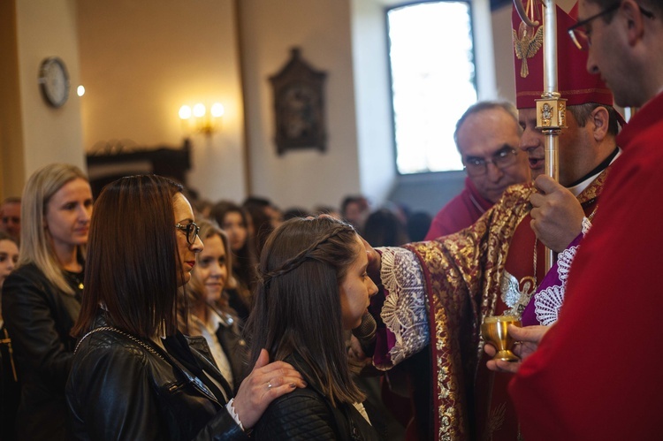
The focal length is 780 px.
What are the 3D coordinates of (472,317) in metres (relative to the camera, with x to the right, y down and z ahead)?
(0.48, 0.33, 2.66)

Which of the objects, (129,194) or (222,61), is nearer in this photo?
(129,194)

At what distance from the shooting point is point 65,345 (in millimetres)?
3154

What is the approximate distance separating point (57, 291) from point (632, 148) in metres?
2.52

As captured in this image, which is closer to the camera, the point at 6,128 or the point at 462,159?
the point at 462,159

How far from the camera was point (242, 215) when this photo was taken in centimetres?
580

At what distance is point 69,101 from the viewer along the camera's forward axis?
6426mm

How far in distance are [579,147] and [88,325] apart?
155cm

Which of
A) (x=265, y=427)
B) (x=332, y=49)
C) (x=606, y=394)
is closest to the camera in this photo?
(x=606, y=394)

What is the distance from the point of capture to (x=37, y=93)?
5918 mm

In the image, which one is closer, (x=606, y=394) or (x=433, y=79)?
(x=606, y=394)

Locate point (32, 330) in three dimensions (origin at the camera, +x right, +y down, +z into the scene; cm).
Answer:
(-118, 43, 308)

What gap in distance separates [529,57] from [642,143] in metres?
1.23

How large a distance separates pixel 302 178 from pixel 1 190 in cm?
617

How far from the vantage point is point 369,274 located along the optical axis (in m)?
2.53

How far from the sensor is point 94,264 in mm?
2115

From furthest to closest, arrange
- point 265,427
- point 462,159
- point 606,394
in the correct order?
point 462,159
point 265,427
point 606,394

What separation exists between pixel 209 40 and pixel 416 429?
9.61 m

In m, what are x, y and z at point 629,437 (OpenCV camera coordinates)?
(0.50, 0.37, 1.32)

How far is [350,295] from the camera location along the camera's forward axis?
203cm

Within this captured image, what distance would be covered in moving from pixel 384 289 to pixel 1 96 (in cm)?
420

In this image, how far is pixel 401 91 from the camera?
1178 cm

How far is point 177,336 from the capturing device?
89.4 inches
